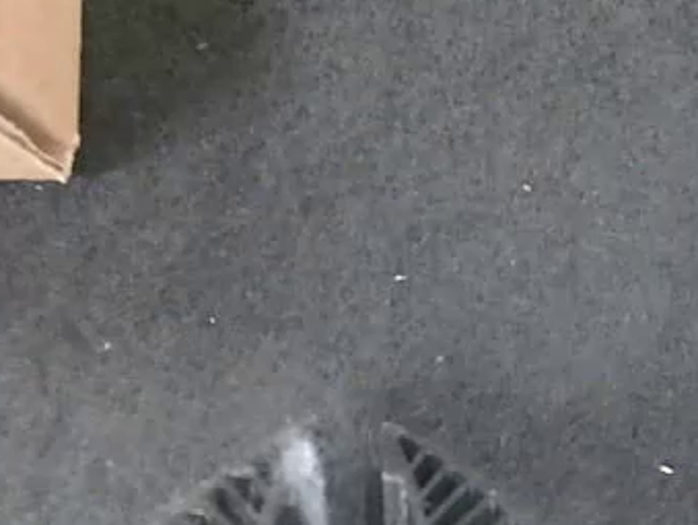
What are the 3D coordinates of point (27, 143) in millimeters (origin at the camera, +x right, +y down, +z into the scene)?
(-42, -16, 127)

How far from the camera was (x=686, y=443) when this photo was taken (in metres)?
0.138

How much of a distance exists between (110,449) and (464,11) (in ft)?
0.284

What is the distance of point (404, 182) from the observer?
5.73 inches

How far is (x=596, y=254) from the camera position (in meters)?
0.143

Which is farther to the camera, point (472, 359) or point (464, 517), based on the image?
point (472, 359)

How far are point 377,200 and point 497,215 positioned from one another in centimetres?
1.9

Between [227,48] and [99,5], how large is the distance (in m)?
0.021

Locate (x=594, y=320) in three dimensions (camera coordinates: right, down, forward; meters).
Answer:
(0.038, 0.009, 0.141)

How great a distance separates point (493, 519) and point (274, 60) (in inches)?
3.11

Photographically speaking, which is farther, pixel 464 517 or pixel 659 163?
pixel 659 163

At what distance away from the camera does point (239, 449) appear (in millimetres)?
139

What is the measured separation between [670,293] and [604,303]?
0.010m

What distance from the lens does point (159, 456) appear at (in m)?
0.138

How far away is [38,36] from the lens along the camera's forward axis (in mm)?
129

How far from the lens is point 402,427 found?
0.445 ft

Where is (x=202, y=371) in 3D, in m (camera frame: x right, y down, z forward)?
(-0.022, 0.017, 0.142)

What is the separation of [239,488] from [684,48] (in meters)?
0.096

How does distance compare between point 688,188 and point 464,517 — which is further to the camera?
point 688,188

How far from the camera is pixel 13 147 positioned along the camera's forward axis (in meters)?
0.127

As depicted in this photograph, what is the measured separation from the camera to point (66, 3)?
14.2 centimetres
